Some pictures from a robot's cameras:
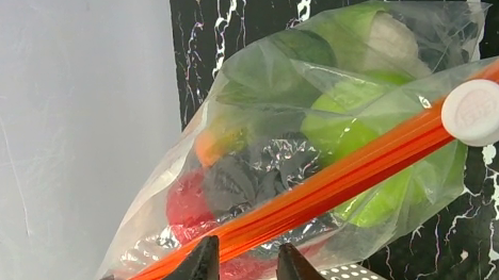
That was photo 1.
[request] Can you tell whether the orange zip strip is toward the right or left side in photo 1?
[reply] right
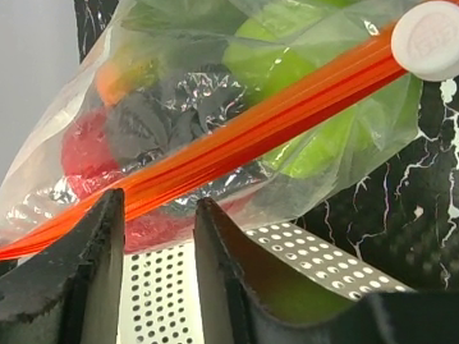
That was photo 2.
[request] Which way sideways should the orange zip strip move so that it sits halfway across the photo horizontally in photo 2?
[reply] left
